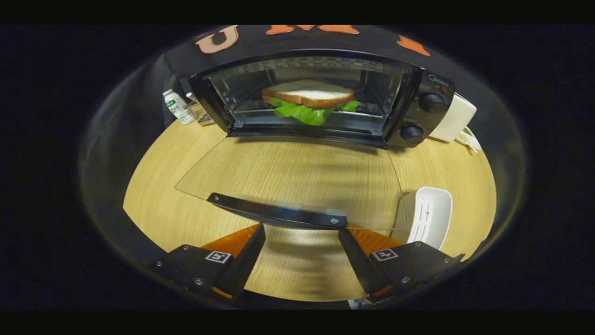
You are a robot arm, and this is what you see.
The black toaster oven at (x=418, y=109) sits 127 mm from the camera.
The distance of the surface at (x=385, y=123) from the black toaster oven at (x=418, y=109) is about 72 mm.
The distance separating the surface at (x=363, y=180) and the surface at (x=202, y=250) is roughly 229 mm.
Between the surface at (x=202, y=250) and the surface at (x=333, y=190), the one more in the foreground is the surface at (x=202, y=250).
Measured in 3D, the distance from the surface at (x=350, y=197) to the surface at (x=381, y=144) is 109 mm.
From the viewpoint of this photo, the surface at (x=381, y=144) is 215 mm away.
